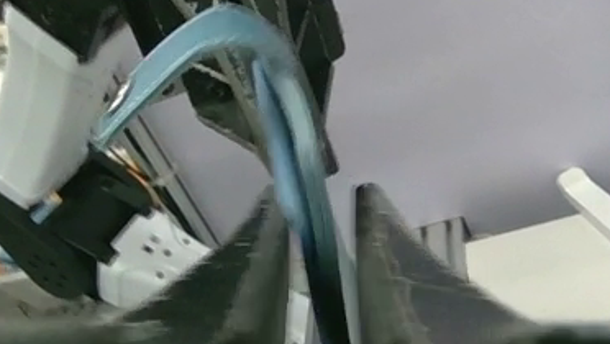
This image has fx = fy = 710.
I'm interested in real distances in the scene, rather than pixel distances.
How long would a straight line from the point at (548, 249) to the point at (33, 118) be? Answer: 508 millimeters
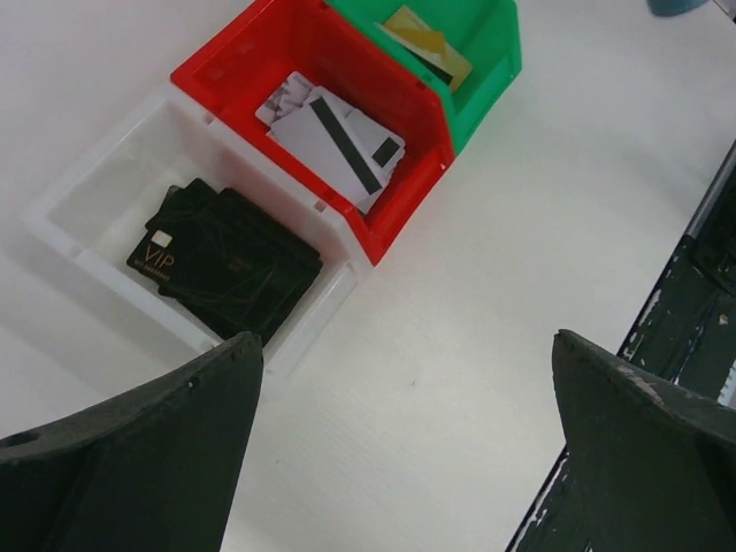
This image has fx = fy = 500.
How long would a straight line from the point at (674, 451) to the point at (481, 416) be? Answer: 345 millimeters
